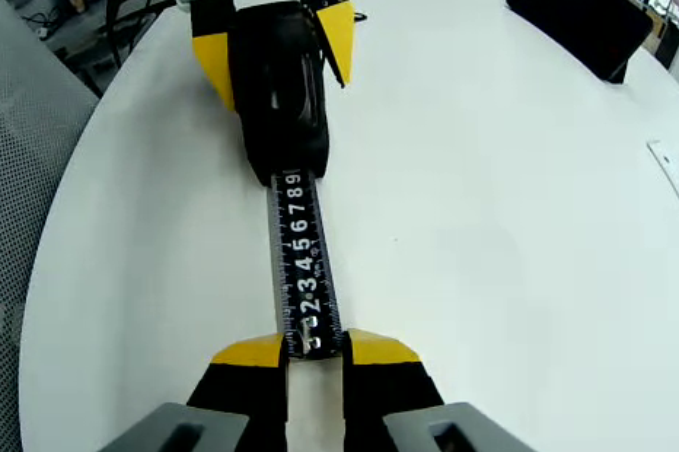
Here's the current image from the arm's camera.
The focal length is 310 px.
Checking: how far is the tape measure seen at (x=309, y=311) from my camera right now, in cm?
approx. 12.1 cm

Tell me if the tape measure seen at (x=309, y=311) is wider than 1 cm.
yes

